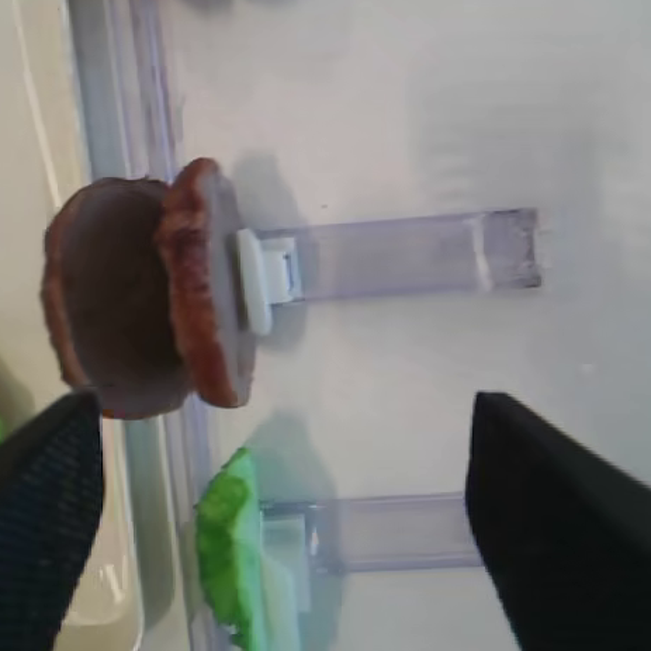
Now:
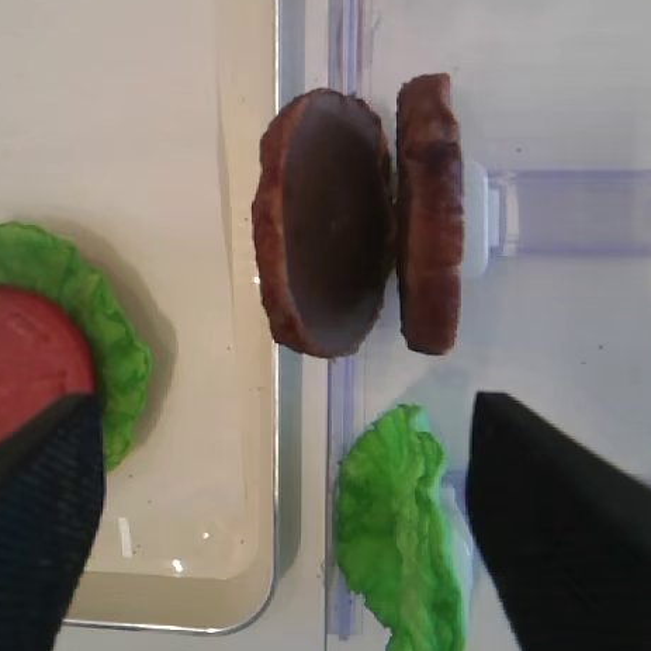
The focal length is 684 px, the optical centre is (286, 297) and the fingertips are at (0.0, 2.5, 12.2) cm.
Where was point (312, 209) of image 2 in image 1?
[101, 290]
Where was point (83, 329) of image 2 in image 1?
out of view
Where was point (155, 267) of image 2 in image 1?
[6, 341]
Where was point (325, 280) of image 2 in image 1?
[127, 350]
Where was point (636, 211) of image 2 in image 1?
[411, 256]
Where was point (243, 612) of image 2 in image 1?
out of view
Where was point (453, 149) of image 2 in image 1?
[195, 236]
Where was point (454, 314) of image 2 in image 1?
[224, 374]
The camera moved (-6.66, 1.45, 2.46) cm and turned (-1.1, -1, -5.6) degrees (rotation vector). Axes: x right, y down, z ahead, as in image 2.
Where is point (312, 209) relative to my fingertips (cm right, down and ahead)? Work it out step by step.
Same point in image 1: (101, 290)
Lens distortion: small
Without the rotation = (101, 290) rotated by (1.1, 1, 5.6) degrees = (116, 260)
Shift in x = 116 - 312 = -196 px
Pixels from centre = 116 - 286 = -170 px
Depth = (focal length * move right - pixels from centre * move ahead) / shift = (684 * (-6.66) - (-170) * 2.46) / (-196) = (-4555.44 - (-418.2)) / (-196) = -4137.24 / (-196) = 21.1 cm
Right of the camera = (x - centre x) * depth / focal length = (312 - 286) * 21.1 / 684 = 0.8 cm
Down from the camera = (y - centre y) * depth / focal length = (209 - 297) * 21.1 / 684 = -2.7 cm
Offset = (right, down, depth) - fingertips = (0.8, -2.7, 21.1) - (0.0, 2.5, 12.2) = (0.8, -5.2, 8.9) cm
Would the fingertips close on that exact spot? no
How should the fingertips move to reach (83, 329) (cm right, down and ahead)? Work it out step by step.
Same point in image 1: out of view, so can't triangulate
Depth ≈ 27.6 cm
Right of the camera = (x - centre x) * depth / focal length = (83 - 286) * 27.6 / 684 = -8.2 cm
Down from the camera = (y - centre y) * depth / focal length = (329 - 297) * 27.6 / 684 = 1.3 cm
Offset = (right, down, depth) - fingertips = (-8.2, 1.3, 27.6) - (0.0, 2.5, 12.2) = (-8.2, -1.2, 15.4) cm
Would the fingertips close on that exact spot? no
